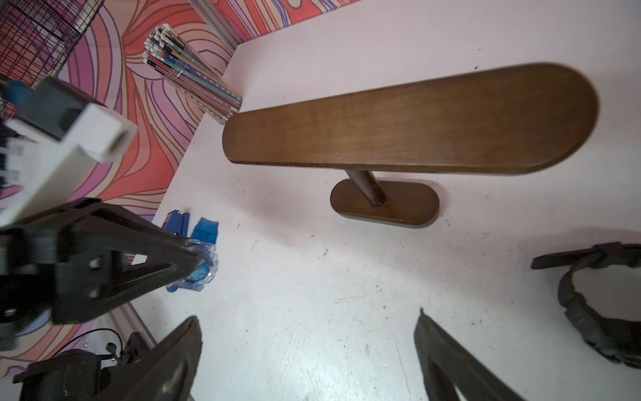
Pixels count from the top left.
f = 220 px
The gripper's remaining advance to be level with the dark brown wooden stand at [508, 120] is 44 millimetres.
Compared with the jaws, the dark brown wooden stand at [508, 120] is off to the right.
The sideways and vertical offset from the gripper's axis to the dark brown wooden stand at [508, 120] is 89 millimetres right and 73 millimetres up.
